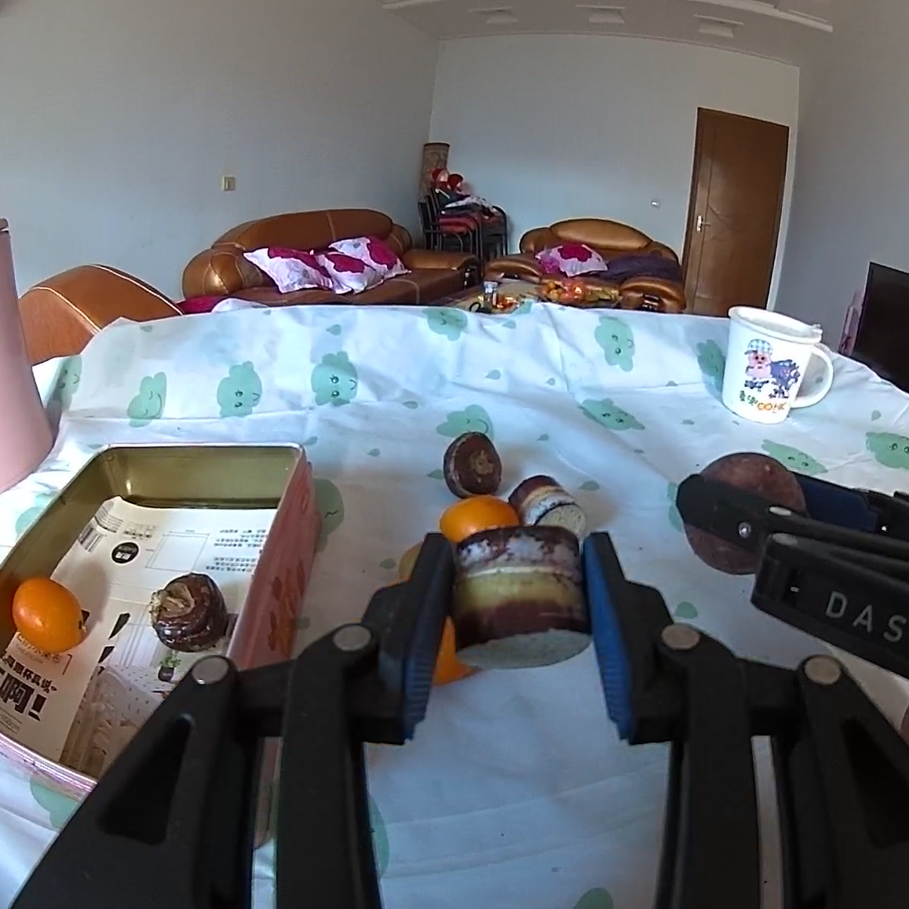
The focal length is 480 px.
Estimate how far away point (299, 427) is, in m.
0.35
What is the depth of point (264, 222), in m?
2.42
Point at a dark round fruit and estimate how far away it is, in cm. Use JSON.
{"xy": [472, 460], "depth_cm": 28.8}
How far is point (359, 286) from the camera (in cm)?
257.8
